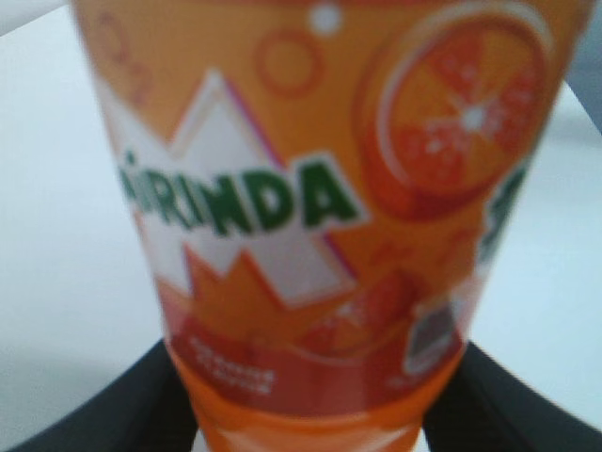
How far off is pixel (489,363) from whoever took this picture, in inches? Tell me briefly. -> Around 3.6 inches.
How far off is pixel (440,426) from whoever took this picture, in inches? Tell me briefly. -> Around 3.9 inches.
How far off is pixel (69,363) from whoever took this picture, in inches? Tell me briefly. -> Around 7.3 inches.
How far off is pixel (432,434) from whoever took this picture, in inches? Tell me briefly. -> Around 4.2 inches.
